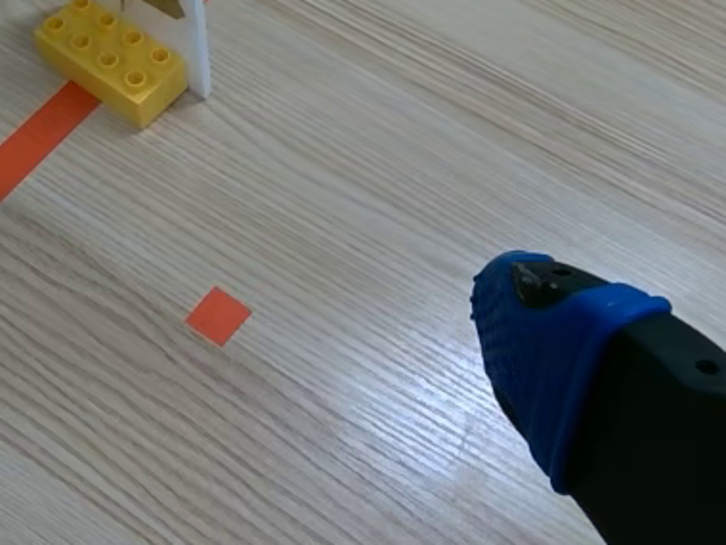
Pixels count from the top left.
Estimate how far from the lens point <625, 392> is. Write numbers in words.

nine centimetres

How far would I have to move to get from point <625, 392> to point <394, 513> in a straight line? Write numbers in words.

twenty centimetres

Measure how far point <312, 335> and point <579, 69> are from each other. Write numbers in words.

twenty-one centimetres

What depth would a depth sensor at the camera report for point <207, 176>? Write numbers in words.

thirty-three centimetres

